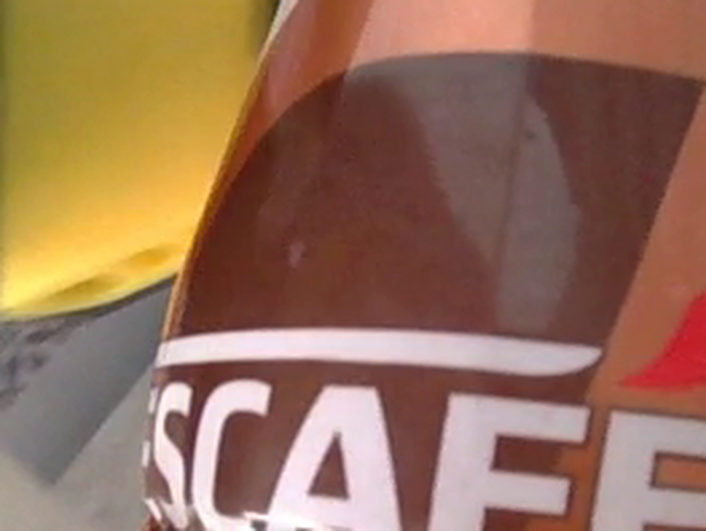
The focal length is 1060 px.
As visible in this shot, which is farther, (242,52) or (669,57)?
(242,52)

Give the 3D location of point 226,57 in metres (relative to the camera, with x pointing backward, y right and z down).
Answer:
(-0.139, -0.016, -0.026)

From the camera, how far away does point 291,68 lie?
0.223 ft

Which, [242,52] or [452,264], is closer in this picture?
[452,264]

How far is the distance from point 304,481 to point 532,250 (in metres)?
0.02

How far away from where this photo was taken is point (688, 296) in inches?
2.25

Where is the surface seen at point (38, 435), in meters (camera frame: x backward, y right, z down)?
(-0.756, -0.224, 0.122)

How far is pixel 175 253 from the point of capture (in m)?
0.15

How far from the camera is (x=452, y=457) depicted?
0.06 metres

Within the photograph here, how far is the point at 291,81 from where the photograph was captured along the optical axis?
0.07 m

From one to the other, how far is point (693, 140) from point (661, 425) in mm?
16

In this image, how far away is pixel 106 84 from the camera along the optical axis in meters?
0.14

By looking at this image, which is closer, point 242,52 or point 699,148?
point 699,148

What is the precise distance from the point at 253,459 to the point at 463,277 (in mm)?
15

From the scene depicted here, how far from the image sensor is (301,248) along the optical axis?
6.1cm

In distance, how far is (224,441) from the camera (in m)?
0.06

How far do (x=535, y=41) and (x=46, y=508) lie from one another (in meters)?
0.49

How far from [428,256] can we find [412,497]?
1.3 cm

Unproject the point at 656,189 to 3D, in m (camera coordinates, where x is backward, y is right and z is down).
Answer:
(-0.058, 0.017, -0.004)

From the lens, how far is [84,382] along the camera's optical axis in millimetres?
774

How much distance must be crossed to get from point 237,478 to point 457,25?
0.03 m
